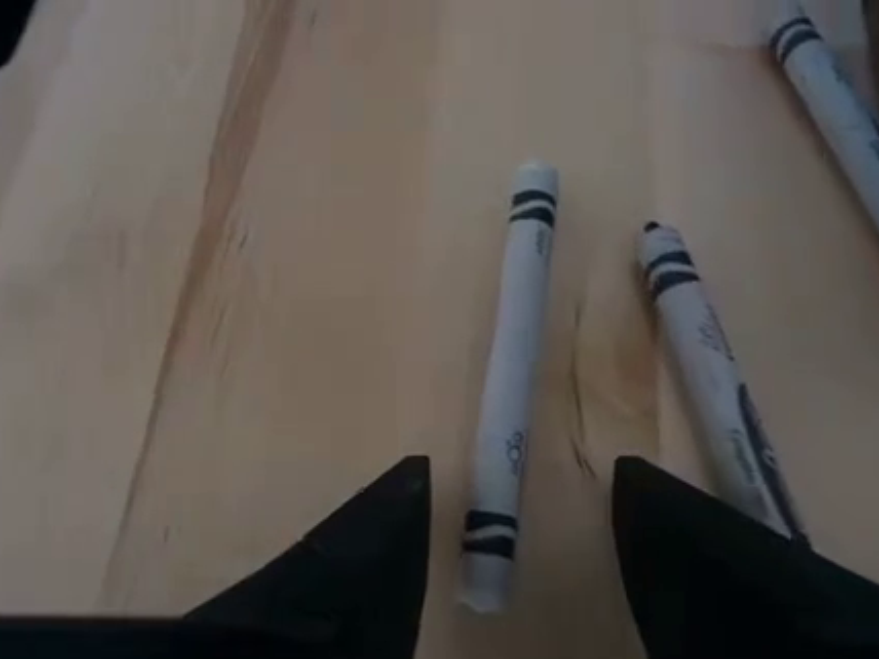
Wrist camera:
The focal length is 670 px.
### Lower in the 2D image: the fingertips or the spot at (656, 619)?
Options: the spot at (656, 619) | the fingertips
the spot at (656, 619)

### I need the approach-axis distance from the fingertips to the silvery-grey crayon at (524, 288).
0.021 m

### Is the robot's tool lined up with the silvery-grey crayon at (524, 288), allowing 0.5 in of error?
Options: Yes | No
No

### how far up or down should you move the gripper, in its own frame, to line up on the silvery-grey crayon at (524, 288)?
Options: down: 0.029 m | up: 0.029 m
up: 0.029 m

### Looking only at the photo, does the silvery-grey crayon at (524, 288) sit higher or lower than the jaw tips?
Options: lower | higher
higher

